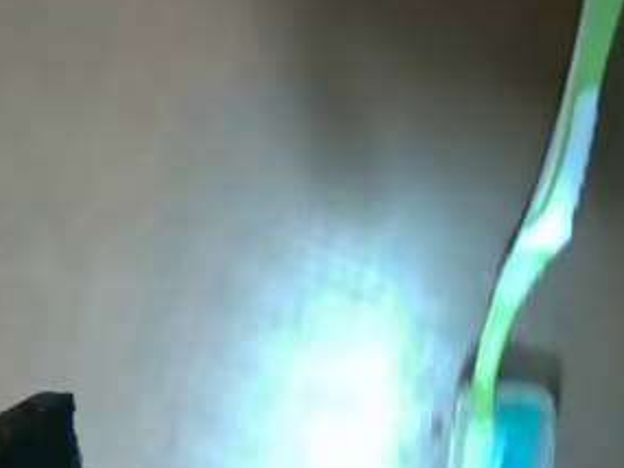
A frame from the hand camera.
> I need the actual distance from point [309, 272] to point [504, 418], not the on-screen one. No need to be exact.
6 cm
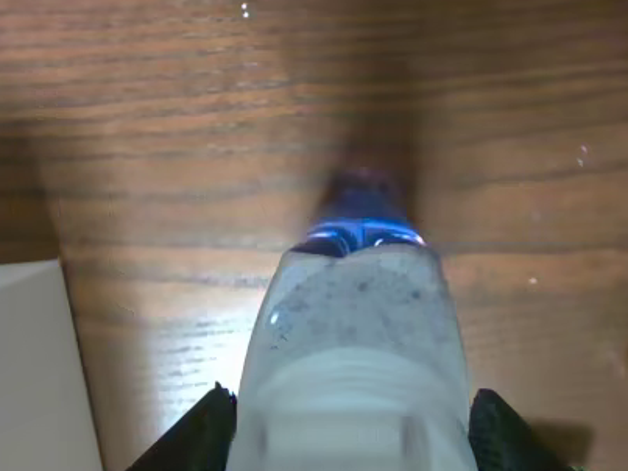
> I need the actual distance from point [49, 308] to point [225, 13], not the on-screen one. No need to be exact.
13 cm
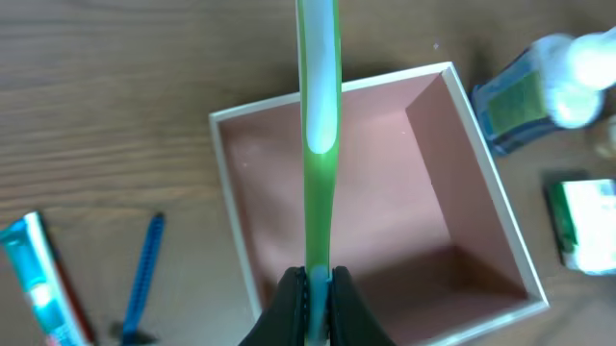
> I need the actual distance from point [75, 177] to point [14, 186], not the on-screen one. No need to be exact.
5 cm
